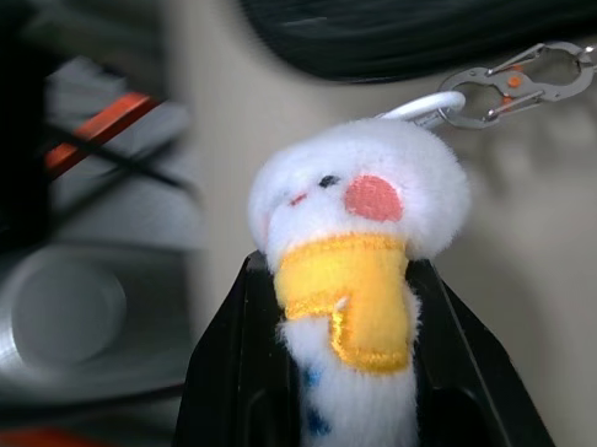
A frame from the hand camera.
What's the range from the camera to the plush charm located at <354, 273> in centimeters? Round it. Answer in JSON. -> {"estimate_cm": 7}
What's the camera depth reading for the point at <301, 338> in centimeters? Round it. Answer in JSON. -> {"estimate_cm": 6}
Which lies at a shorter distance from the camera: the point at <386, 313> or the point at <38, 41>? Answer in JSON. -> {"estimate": "point at <386, 313>"}
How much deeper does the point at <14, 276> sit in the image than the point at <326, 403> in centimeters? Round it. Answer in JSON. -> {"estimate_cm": 19}
